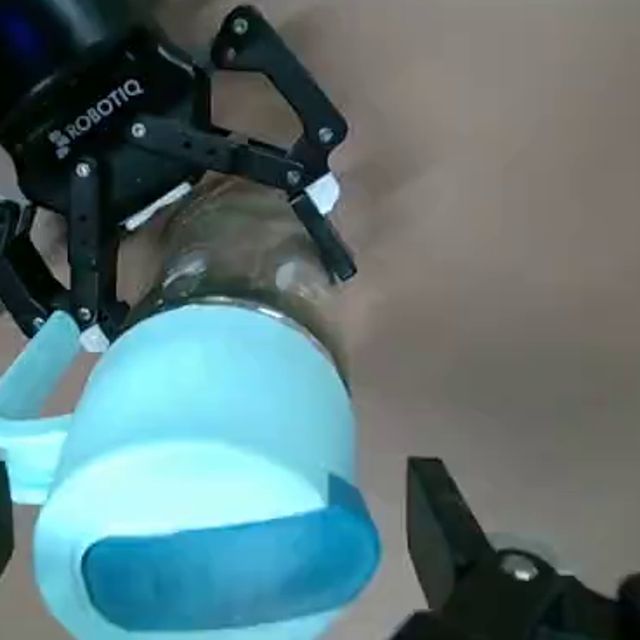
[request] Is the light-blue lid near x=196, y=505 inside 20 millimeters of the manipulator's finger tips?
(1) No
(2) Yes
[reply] (1) No
